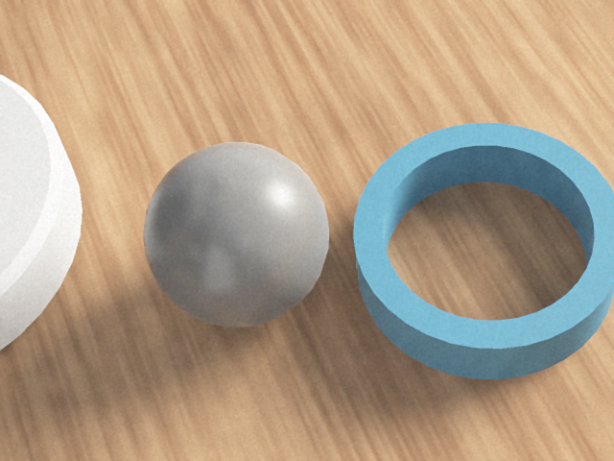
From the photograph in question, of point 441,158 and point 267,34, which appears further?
point 267,34

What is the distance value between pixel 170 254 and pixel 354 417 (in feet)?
0.288

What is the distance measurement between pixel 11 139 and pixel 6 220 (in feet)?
0.125

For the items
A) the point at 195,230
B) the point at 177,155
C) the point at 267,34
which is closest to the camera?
the point at 195,230

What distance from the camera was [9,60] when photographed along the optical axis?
0.521 meters

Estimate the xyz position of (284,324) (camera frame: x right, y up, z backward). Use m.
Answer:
(-0.008, -0.035, -0.434)

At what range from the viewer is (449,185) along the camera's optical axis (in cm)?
46.1

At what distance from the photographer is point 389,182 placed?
436mm

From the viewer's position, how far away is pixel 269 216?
38.8 centimetres

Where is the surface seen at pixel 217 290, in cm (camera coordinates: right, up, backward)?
(-3.0, -2.0, -39.1)

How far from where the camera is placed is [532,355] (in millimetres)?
402

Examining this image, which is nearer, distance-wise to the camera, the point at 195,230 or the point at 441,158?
the point at 195,230

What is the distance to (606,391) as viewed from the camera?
408 mm

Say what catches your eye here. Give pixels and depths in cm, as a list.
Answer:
- ball (236,234): 38.5 cm

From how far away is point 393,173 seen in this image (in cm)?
43.8

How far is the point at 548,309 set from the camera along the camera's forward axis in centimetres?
40.1

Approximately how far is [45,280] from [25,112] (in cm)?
7.0
